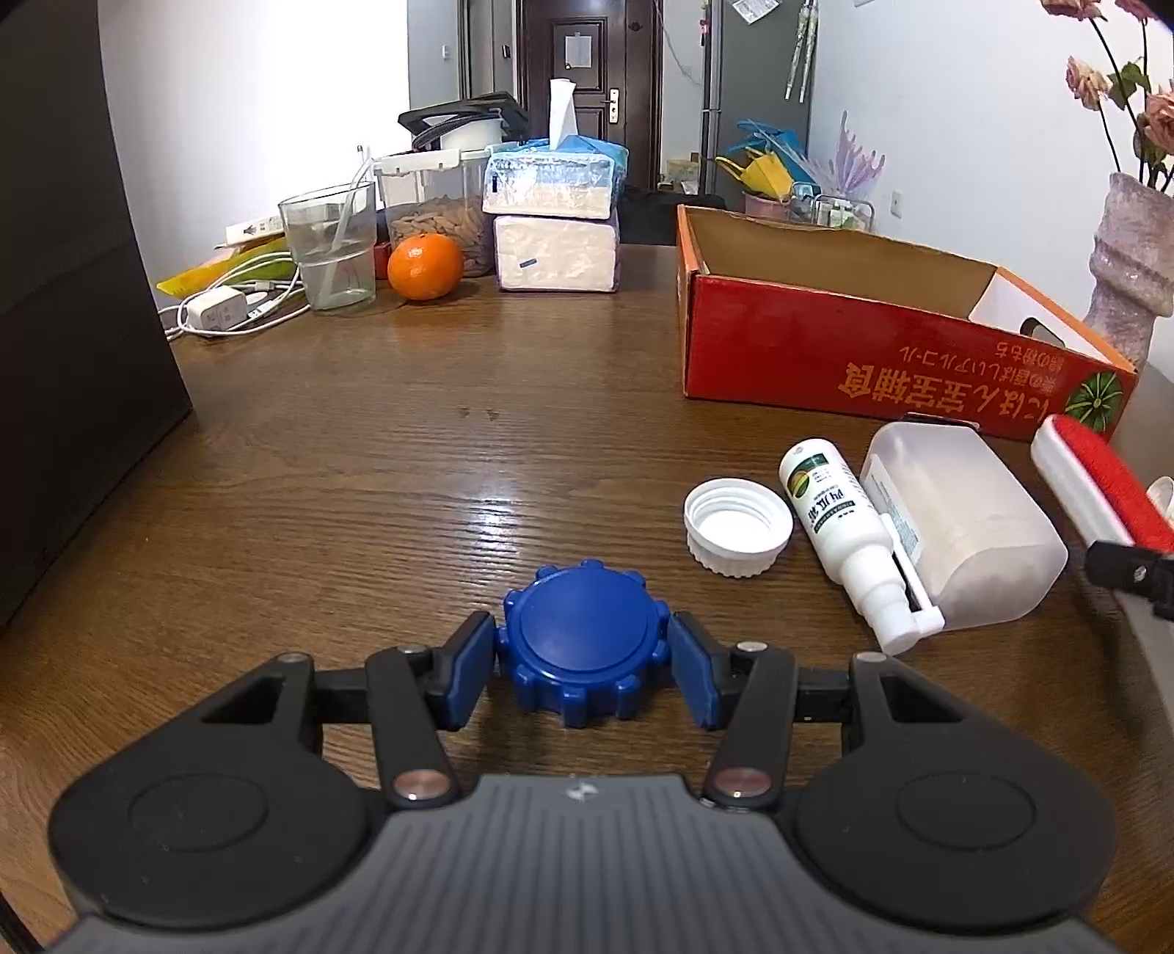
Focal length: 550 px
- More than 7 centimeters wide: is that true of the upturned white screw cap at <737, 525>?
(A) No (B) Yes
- A
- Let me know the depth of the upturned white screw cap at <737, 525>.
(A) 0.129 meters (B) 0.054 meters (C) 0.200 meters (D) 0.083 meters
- C
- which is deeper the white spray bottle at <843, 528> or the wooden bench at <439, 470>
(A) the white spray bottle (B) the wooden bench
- B
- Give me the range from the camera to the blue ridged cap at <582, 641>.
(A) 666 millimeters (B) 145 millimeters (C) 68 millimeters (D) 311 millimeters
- B
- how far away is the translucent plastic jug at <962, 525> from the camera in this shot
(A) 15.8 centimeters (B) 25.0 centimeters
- A
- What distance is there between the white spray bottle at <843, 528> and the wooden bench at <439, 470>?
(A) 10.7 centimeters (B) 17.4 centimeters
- B
